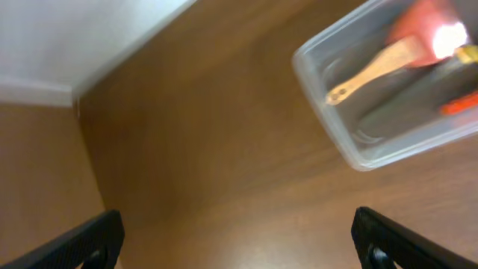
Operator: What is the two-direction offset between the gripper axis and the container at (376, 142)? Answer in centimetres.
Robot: It's 21.4 centimetres to the right and 10.5 centimetres down.
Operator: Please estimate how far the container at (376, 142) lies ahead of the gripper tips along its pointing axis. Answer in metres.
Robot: 0.267 metres along the approach axis.
